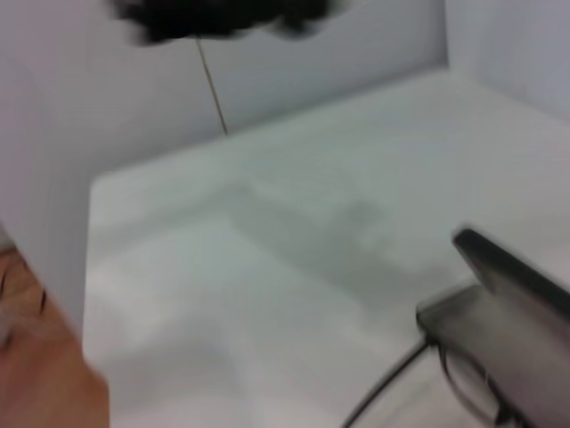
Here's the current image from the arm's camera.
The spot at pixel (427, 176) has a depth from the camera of 67.8 centimetres.
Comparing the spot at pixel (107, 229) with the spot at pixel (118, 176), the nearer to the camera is the spot at pixel (107, 229).
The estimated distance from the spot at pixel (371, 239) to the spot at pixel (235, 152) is 31.6 centimetres.
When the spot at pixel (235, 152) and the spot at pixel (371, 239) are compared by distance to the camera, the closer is the spot at pixel (371, 239).
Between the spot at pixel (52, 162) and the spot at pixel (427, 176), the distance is 59.8 centimetres.
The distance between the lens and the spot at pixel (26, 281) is 199.6 centimetres.
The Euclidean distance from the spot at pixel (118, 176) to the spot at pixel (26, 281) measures 138.9 centimetres.
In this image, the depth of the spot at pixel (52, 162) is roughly 88.6 centimetres.
